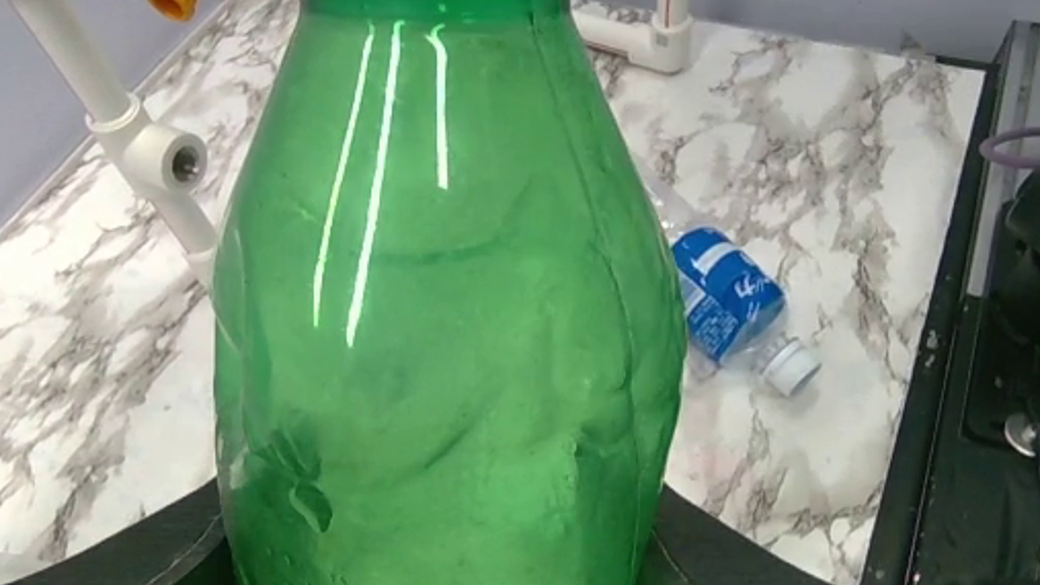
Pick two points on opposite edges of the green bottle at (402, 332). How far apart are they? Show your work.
Actual size: about 5.0 cm
Edge pixels: (218, 332), (684, 332)
Size in the image = 684 - 218 = 466 px
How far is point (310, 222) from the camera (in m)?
0.073
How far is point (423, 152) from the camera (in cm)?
7.0
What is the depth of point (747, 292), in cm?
49.8
